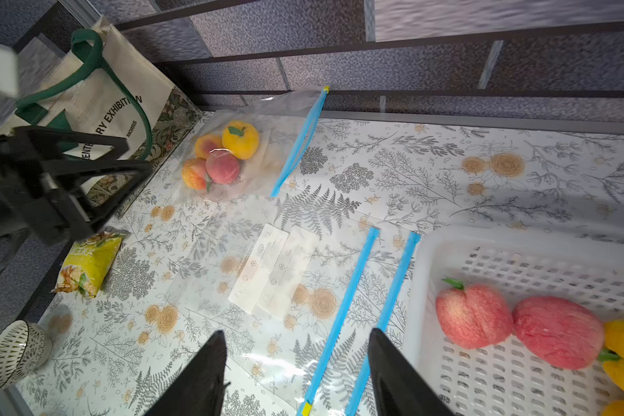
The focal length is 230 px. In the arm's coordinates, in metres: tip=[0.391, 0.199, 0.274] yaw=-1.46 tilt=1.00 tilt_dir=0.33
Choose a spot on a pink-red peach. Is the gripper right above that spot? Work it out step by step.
Pink-red peach: pixel (475, 317)
Where the gripper would land: (358, 345)
Gap right in the picture ≈ 0.123 m
Gap up in the picture ≈ 0.024 m
Picture right, in the arm's axes = (cos(yaw), sin(yaw)) = (cos(-1.46), sin(-1.46)) = (0.111, -0.994)
Picture up, in the arm's axes = (-sin(yaw), cos(yaw)) = (0.994, 0.111)
Move = gap right × picture right + gap up × picture up = 0.123 × (0.111, -0.994) + 0.024 × (0.994, 0.111) = (0.038, -0.120) m
New position = tip + move = (0.391, 0.199) + (0.038, -0.120) = (0.429, 0.079) m
Distance to move = √(0.038² + (-0.120)²) = 0.126 m
Lined up (within 0.02 m)? 0.126 ≥ 0.02, so no
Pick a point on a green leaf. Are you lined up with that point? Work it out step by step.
Green leaf: pixel (456, 283)
Where the gripper would land: (358, 345)
Gap right in the picture ≈ 0.119 m
Gap up in the picture ≈ 0.056 m
Picture right, in the arm's axes = (cos(yaw), sin(yaw)) = (cos(-1.46), sin(-1.46)) = (0.111, -0.994)
Picture up, in the arm's axes = (-sin(yaw), cos(yaw)) = (0.994, 0.111)
Move = gap right × picture right + gap up × picture up = 0.119 × (0.111, -0.994) + 0.056 × (0.994, 0.111) = (0.069, -0.112) m
New position = tip + move = (0.391, 0.199) + (0.069, -0.112) = (0.460, 0.087) m
Distance to move = √(0.069² + (-0.112)²) = 0.132 m
Lined up (within 0.02 m)? 0.132 ≥ 0.02, so no
